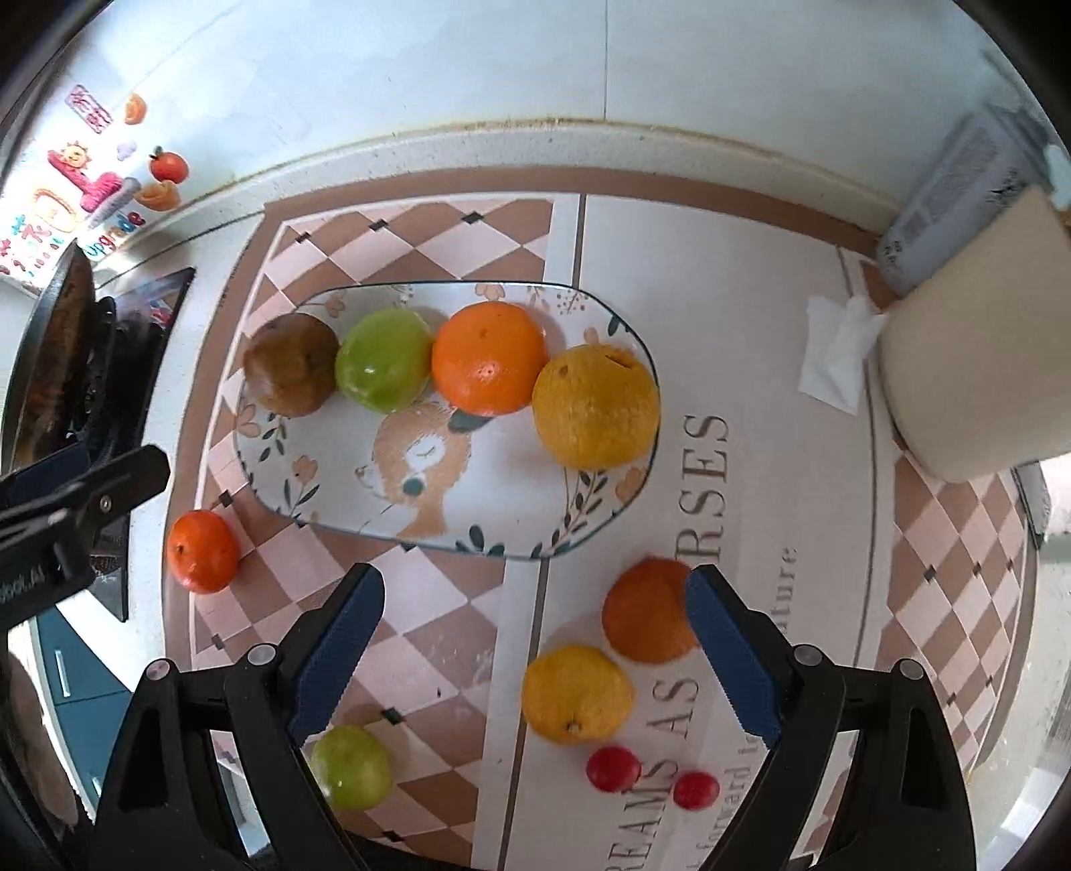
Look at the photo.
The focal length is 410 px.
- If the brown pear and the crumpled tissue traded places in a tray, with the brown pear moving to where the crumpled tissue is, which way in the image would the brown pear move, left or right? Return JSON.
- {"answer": "right"}
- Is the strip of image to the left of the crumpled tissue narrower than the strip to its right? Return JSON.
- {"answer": "no"}
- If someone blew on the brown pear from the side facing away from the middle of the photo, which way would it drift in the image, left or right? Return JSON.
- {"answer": "right"}
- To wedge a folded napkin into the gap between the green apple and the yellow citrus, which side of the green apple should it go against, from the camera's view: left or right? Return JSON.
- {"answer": "right"}
